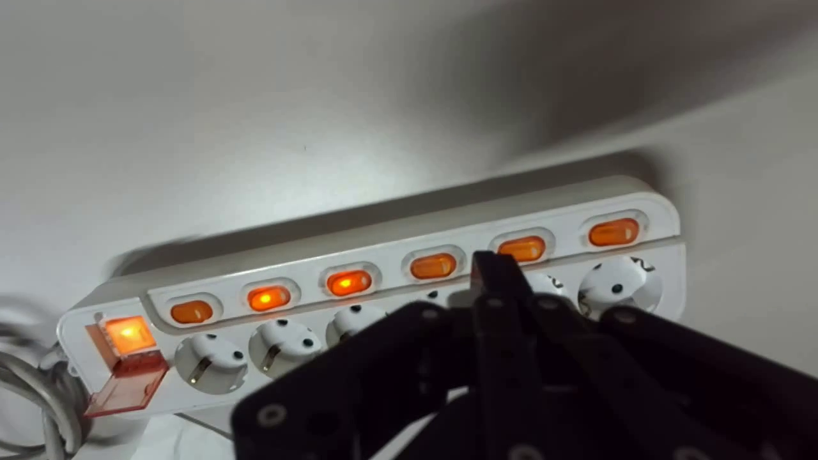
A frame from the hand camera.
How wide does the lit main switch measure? 2.2 cm
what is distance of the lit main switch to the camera 24.8 cm
